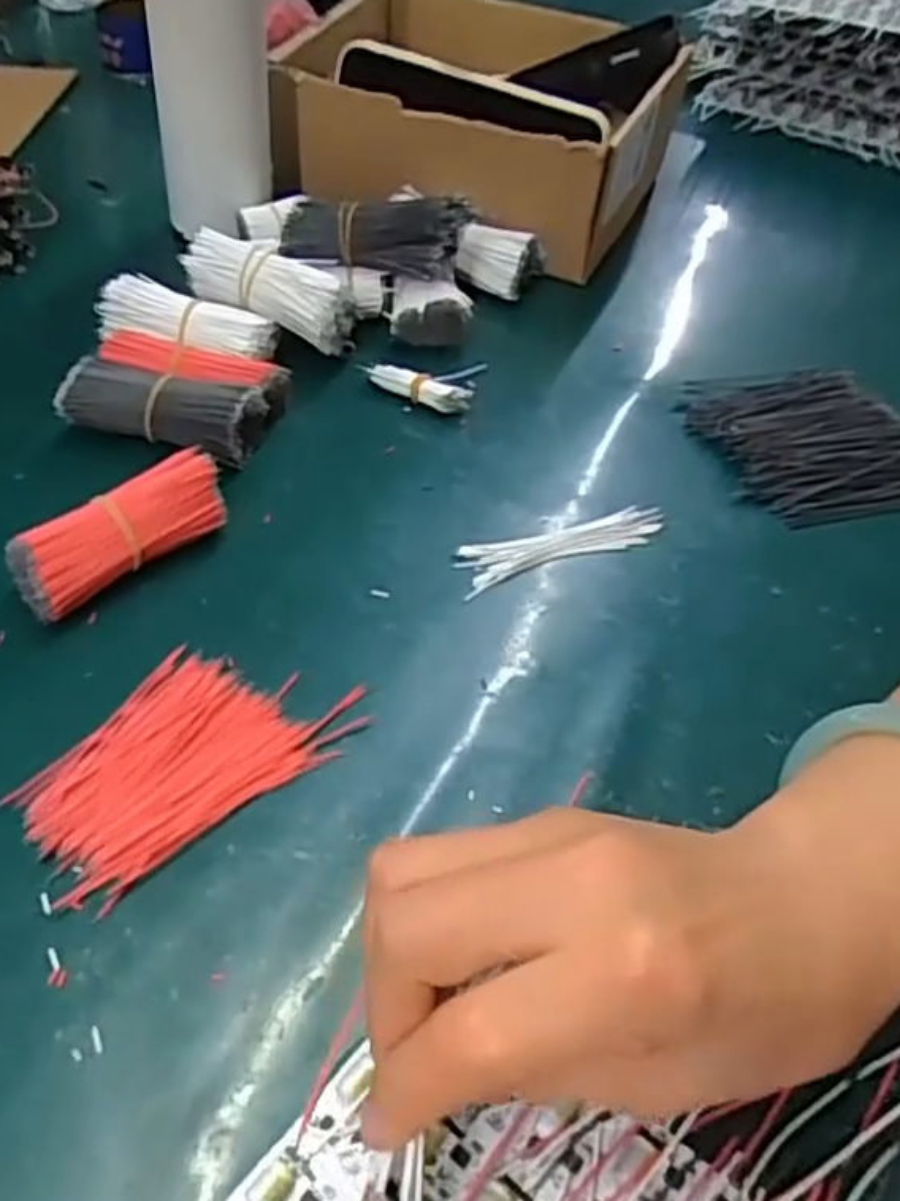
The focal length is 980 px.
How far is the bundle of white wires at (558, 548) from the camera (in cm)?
42.7
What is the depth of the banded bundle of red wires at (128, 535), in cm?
40.5
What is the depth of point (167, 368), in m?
0.468
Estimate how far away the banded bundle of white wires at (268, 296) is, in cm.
50.8
